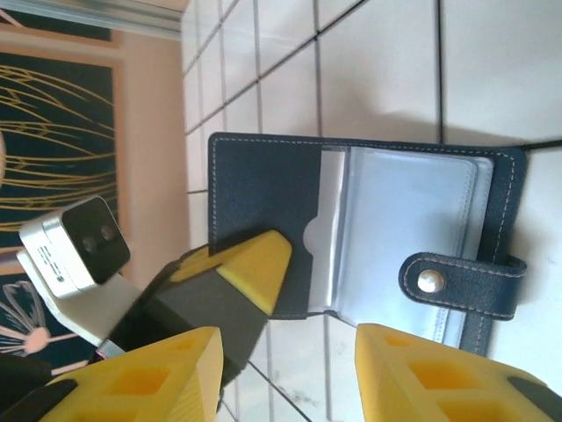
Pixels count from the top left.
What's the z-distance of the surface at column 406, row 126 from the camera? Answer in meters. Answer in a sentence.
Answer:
The surface at column 406, row 126 appears at a camera distance of 0.182 meters.
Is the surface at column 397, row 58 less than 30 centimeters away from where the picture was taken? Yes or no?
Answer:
Yes
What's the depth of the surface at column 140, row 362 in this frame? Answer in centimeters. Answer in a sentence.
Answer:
From where the picture was taken, the surface at column 140, row 362 is about 7.1 centimeters away.
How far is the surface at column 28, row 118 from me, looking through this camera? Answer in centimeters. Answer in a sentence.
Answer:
The camera is separated from the surface at column 28, row 118 by 55.6 centimeters.
